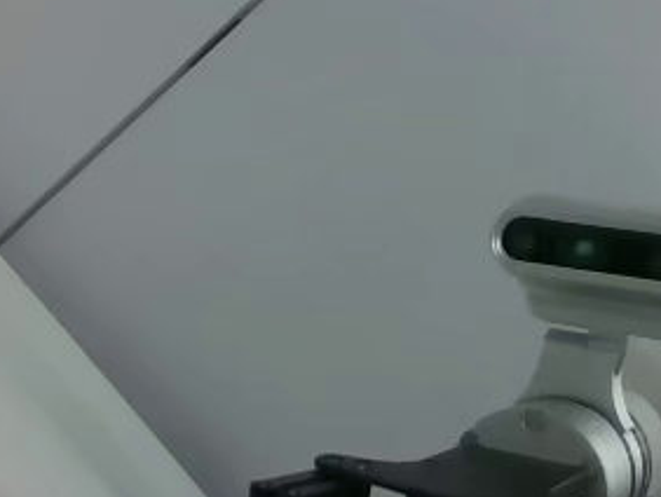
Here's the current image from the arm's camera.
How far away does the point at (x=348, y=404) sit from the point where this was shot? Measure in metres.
0.859 metres
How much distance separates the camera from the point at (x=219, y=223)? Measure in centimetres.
86.6 centimetres
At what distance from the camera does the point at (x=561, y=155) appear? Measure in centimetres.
84.1 centimetres
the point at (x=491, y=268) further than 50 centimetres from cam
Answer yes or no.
yes
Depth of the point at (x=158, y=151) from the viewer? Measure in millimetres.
870 millimetres
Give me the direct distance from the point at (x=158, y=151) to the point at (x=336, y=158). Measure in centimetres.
10.9 centimetres
